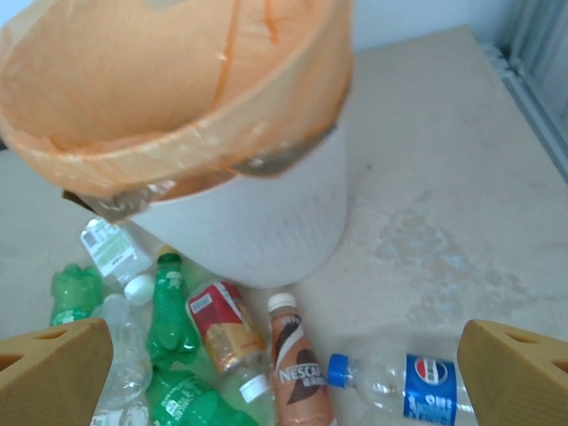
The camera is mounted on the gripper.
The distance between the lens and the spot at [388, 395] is 31.4 cm.
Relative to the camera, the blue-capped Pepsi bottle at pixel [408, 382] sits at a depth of 30.6 cm.
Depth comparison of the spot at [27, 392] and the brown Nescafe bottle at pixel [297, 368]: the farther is the brown Nescafe bottle at pixel [297, 368].
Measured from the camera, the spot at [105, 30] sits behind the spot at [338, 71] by 12.3 cm.
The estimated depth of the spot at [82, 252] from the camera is 54.9 cm.
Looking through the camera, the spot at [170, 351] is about 36.6 cm away.
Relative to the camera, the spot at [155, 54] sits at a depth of 38.4 cm.
